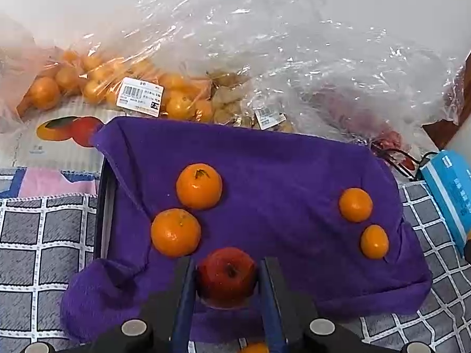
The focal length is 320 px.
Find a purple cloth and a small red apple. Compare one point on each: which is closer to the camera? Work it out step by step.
Purple cloth: at (285, 183), depth ≈ 35.7 cm
Small red apple: at (227, 275), depth ≈ 11.2 cm
Depths: 11.2 < 35.7
Answer: small red apple
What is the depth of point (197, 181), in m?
0.29
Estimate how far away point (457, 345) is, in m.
0.27
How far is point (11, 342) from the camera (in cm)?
18.1
